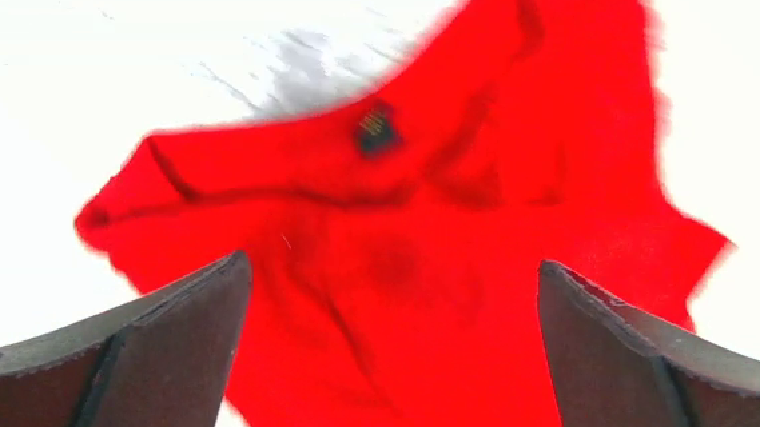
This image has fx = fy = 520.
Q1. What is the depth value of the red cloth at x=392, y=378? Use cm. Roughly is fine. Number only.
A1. 22

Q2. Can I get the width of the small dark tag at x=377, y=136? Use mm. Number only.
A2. 15

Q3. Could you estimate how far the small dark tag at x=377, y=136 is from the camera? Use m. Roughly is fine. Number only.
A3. 0.21

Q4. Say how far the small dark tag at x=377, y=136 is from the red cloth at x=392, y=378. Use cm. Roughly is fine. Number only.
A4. 10

